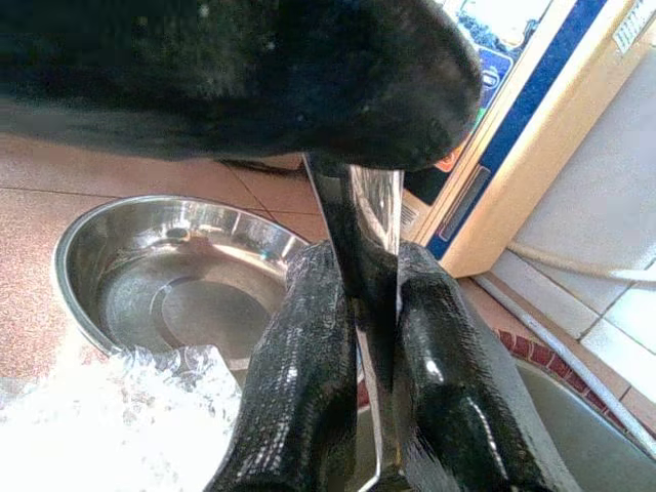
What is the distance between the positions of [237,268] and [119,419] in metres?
0.153

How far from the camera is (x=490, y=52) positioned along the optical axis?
0.321 m

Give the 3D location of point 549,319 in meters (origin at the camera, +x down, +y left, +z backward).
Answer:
(0.085, -0.242, -0.438)

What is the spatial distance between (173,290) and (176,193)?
12.4 centimetres

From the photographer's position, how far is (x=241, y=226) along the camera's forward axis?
277 millimetres

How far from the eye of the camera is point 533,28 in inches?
11.82

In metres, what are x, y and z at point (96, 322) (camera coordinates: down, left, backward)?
(0.037, 0.102, -0.184)

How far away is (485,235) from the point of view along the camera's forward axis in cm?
35.1

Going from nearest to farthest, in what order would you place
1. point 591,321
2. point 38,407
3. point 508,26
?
1. point 38,407
2. point 508,26
3. point 591,321

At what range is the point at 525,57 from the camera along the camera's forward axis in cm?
30.5

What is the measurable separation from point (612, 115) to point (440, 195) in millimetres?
213

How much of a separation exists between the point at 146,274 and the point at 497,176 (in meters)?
0.261

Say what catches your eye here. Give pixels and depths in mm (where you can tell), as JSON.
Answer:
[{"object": "steel bowl", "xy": [169, 276], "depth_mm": 236}, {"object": "thin flat metal utensil", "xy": [373, 219]}]

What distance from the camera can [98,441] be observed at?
4.52 inches

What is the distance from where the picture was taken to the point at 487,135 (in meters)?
0.324

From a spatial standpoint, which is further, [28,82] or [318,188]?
[318,188]

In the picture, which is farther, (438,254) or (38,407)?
(438,254)

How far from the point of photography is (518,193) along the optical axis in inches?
13.30
